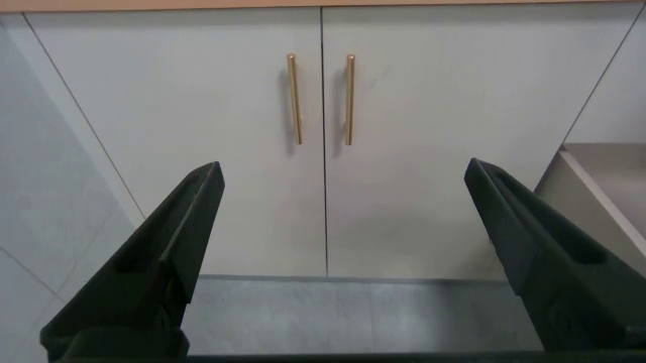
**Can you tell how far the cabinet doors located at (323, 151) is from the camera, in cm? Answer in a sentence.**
From the viewpoint of this photo, the cabinet doors located at (323, 151) is 56.1 centimeters away.

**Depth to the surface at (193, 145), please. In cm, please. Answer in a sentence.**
Relative to the camera, the surface at (193, 145) sits at a depth of 55.9 centimeters.

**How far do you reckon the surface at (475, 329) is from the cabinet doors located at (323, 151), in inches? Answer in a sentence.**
As the crow flies, the surface at (475, 329) to the cabinet doors located at (323, 151) is 25.3 inches.

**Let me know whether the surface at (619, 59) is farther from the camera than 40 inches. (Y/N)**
N

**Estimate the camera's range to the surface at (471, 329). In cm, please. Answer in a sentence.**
Measured from the camera, the surface at (471, 329) is 83.9 centimeters away.

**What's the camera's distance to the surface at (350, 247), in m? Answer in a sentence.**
The surface at (350, 247) appears at a camera distance of 0.749 meters.

